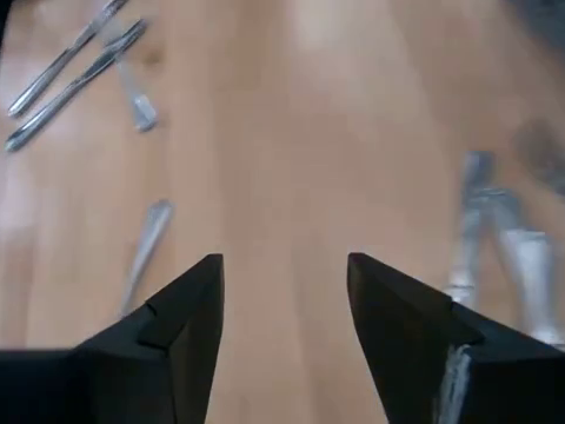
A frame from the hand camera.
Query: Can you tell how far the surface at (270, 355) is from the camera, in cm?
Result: approximately 27.5 centimetres
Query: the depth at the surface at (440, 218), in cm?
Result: approximately 29.3 centimetres
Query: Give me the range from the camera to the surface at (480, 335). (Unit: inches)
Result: approximately 2.6 inches
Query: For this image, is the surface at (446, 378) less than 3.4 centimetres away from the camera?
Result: nope
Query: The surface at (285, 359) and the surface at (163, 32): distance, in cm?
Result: approximately 37.5 centimetres
